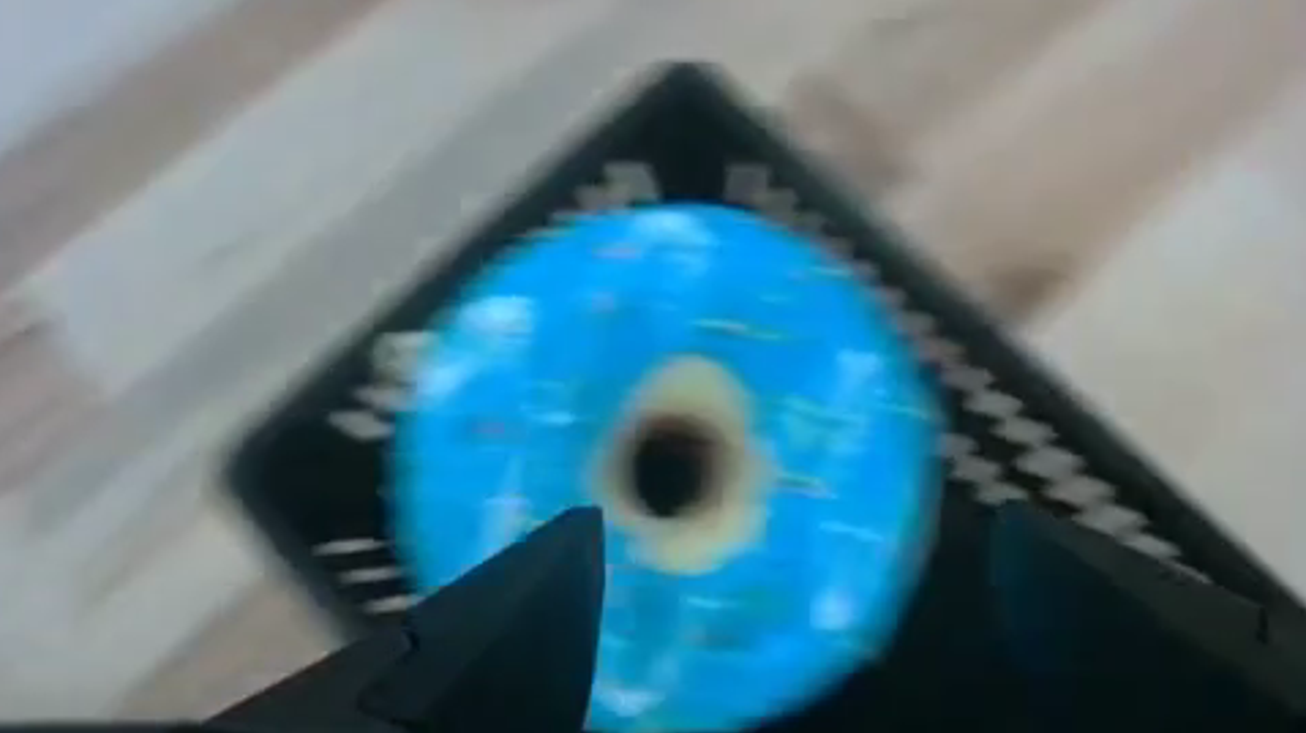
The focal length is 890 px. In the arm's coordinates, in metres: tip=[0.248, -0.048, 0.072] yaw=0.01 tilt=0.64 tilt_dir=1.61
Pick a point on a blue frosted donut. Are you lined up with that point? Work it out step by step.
Blue frosted donut: at (666, 459)
Spot straight below the gripper: (800, 558)
Offset right in the picture ≈ -0.020 m
Offset up in the picture ≈ 0.015 m
Picture right, in the arm's axes = (cos(yaw), sin(yaw)) = (cos(0.01), sin(0.01)) = (1.000, 0.010)
Picture up, in the arm's axes = (-sin(yaw), cos(yaw)) = (-0.010, 1.000)
Move = offset right × picture right + offset up × picture up = -0.020 × (1.000, 0.010) + 0.015 × (-0.010, 1.000) = (-0.020, 0.015) m
Target = tip + move = (0.248, -0.048) + (-0.020, 0.015) = (0.228, -0.033) m
Length of the move = √((-0.020)² + 0.015²) = 0.025 m
Lined up (within 0.02 m)? 0.025 ≥ 0.02, so no
